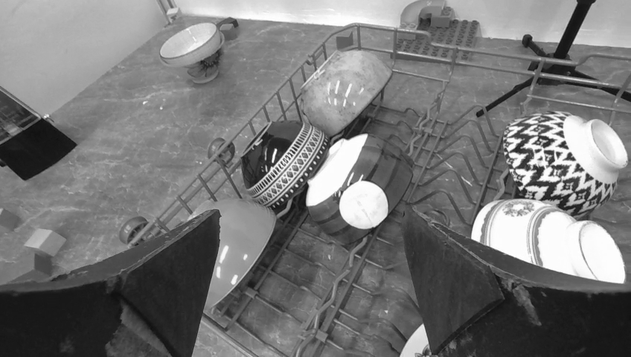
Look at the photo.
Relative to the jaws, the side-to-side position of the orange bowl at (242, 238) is 5.9 centimetres to the left.
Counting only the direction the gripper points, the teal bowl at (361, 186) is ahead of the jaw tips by 8.5 centimetres.
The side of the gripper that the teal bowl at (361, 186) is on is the right.
